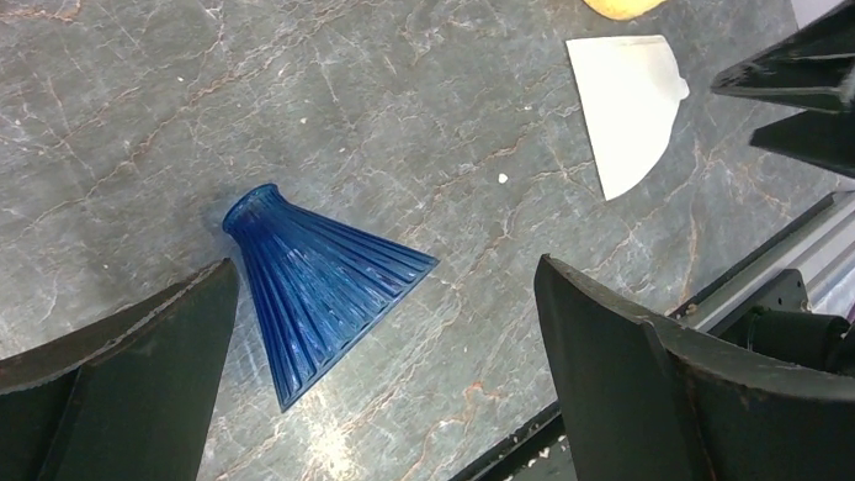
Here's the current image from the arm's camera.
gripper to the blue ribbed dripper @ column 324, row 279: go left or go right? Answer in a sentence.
With the gripper as reference, the blue ribbed dripper @ column 324, row 279 sits to the left.
